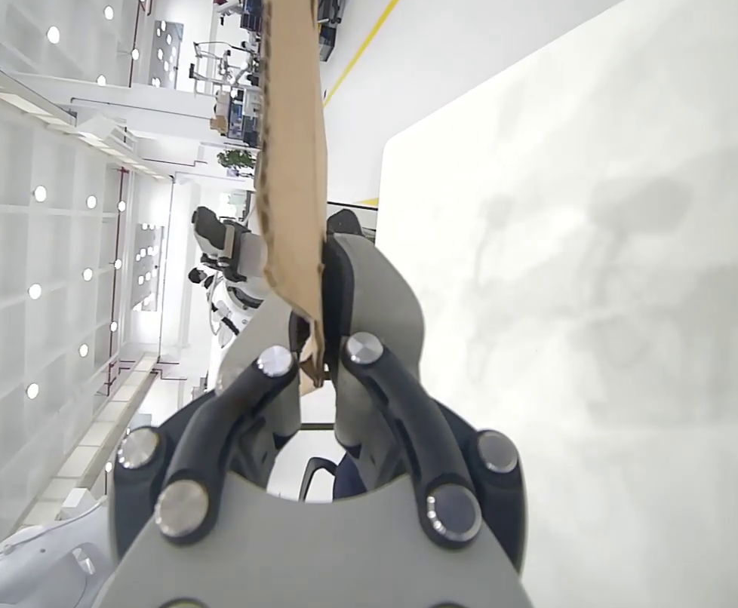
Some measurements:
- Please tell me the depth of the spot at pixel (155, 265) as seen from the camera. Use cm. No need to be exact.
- 637 centimeters
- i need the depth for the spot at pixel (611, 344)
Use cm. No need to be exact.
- 30 centimeters
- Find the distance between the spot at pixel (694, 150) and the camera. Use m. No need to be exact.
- 0.23 meters
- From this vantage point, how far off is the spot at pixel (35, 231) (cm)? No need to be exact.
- 439 centimeters
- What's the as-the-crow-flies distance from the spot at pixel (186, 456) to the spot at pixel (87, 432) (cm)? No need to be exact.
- 752 centimeters
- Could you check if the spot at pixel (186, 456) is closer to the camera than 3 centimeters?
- nope
